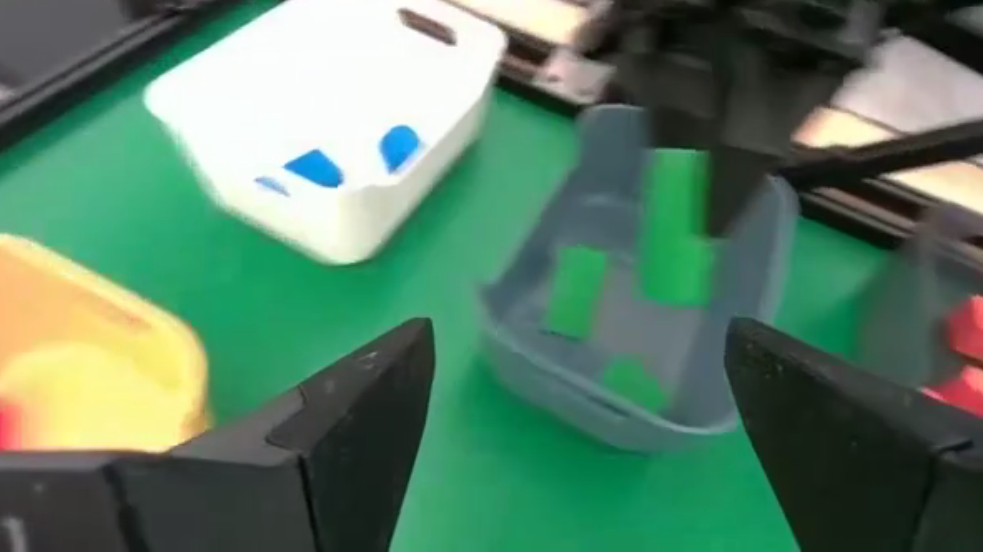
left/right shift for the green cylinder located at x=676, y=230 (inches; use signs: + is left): -1.9
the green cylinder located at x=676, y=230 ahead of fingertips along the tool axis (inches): 4.3
